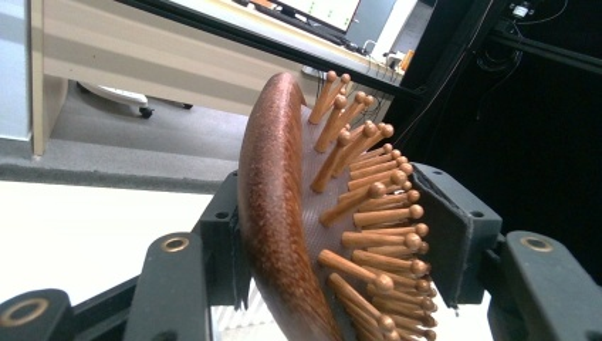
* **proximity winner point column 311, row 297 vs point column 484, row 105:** Point column 311, row 297.
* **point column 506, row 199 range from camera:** 119.9 cm.
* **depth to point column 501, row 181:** 122.0 cm.
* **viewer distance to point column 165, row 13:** 78.6 cm.
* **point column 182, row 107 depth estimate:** 191.5 cm.
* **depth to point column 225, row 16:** 106.8 cm.
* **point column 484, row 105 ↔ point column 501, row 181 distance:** 32.8 cm.
